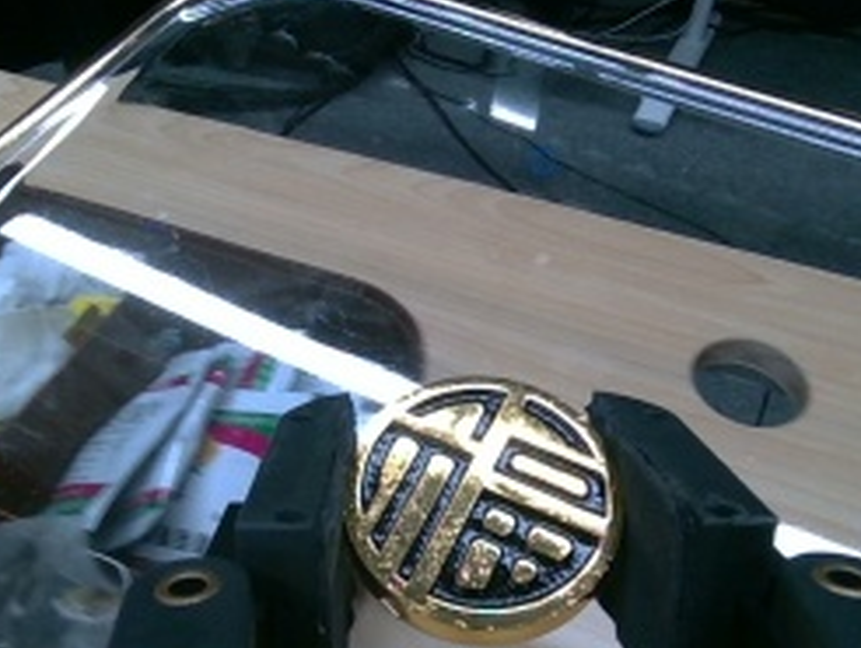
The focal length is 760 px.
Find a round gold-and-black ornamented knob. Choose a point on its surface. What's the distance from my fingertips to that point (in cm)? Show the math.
Where the fingertips would meet: at (468, 443), depth: about 11.2 cm
Round gold-and-black ornamented knob: at (484, 513), depth: about 8.9 cm
Forward = object depth - fingertip depth = 8.9 - 11.2 = -2.3 cm
Right of the fingertips: about 0.0 cm
Down from the fingertips: about 0.7 cm
Distance = sqrt(forward^2 + right^2 + down^2) = sqrt((-2.3)^2 + 0.0^2 + 0.7^2) = 2.4 cm
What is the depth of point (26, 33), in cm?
141.3
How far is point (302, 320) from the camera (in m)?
0.29
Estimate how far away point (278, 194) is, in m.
0.42
